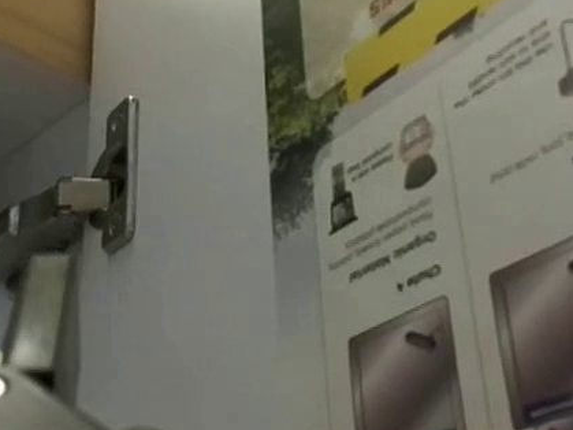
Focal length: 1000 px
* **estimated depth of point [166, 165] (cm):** 36
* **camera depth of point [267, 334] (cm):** 29
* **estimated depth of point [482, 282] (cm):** 23
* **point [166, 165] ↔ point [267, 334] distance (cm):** 10
